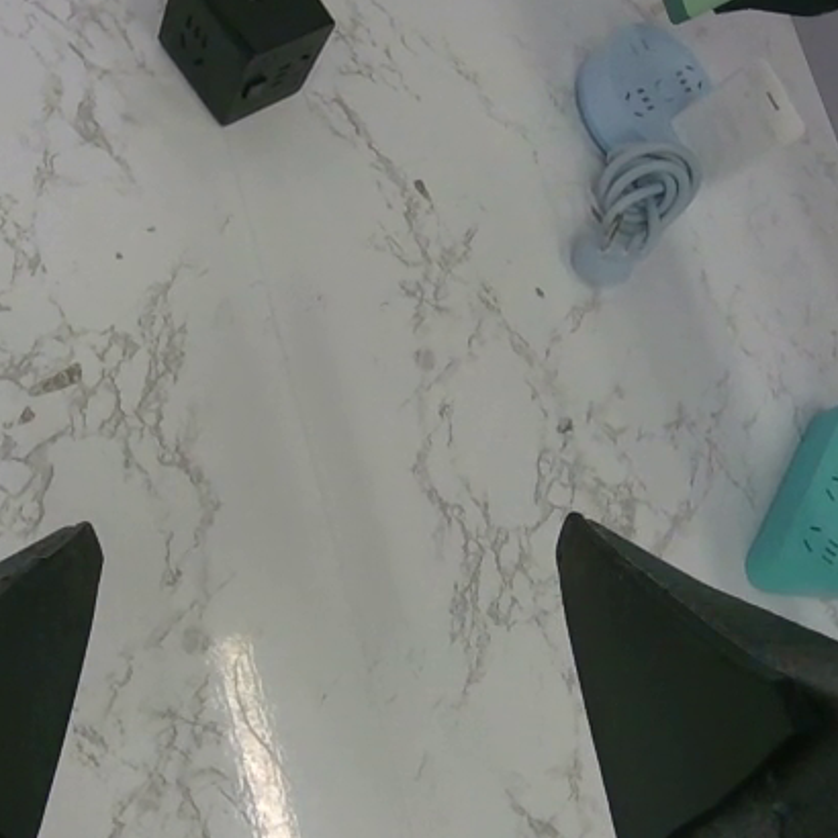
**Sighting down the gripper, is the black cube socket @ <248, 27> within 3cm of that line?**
No.

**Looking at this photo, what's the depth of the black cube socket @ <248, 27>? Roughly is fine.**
38cm.

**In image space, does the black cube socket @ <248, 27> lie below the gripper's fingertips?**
No.

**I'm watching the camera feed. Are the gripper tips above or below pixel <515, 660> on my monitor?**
Above.

